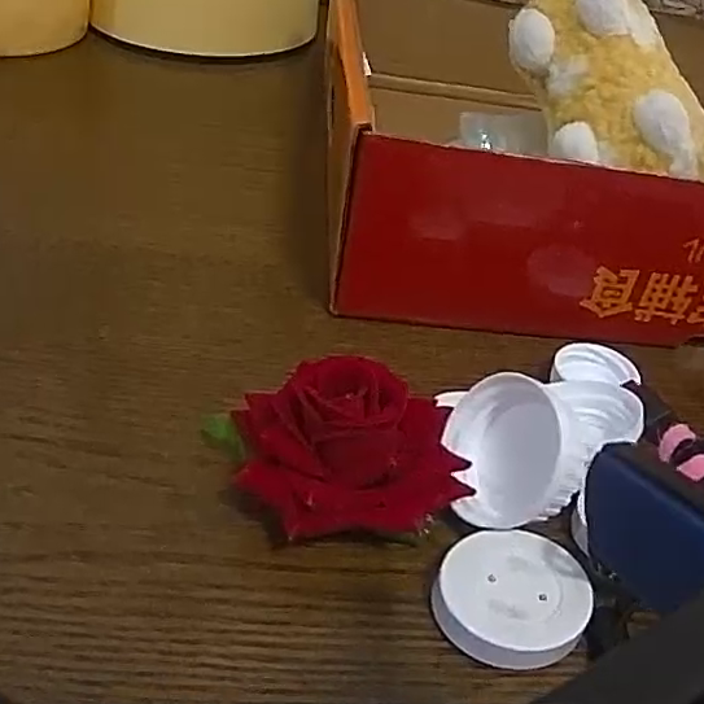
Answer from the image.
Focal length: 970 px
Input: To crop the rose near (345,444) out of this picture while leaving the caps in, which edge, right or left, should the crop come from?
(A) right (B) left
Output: (B) left
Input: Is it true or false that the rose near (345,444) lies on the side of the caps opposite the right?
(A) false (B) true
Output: (B) true
